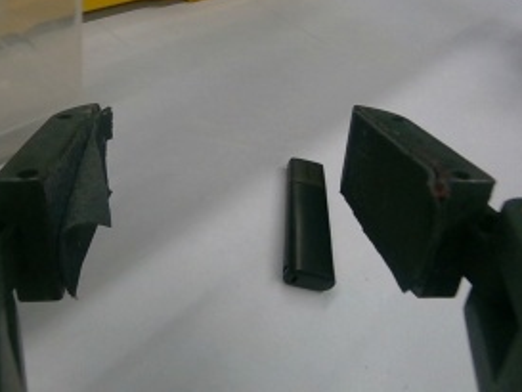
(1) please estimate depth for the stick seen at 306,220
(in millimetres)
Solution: 164 millimetres
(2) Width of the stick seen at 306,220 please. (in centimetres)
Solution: 1.7 centimetres
